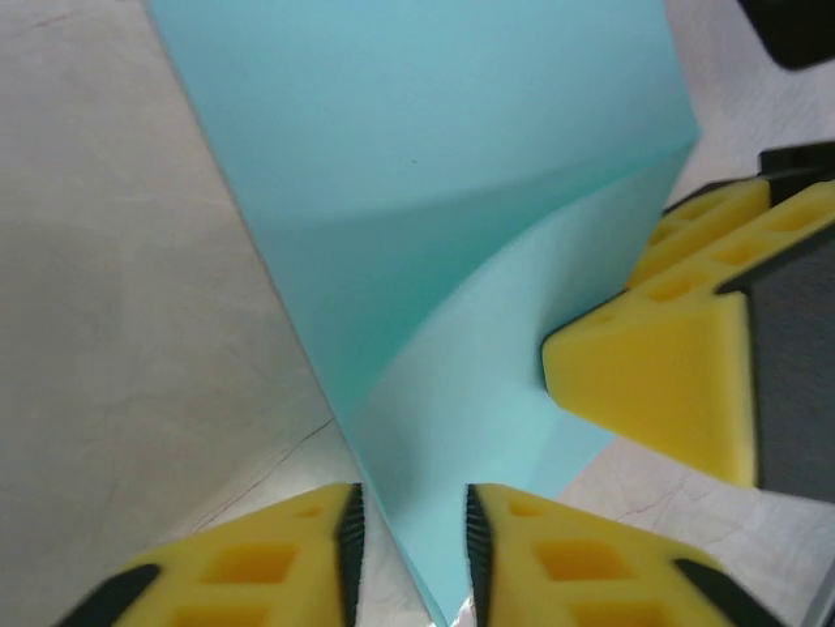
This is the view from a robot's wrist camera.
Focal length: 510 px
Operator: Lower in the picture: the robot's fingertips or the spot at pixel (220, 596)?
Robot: The spot at pixel (220, 596).
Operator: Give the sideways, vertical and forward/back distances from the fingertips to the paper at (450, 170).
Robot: Right 0.4 inches, then up 1.9 inches, then forward 2.6 inches.
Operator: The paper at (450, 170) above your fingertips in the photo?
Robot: Yes.
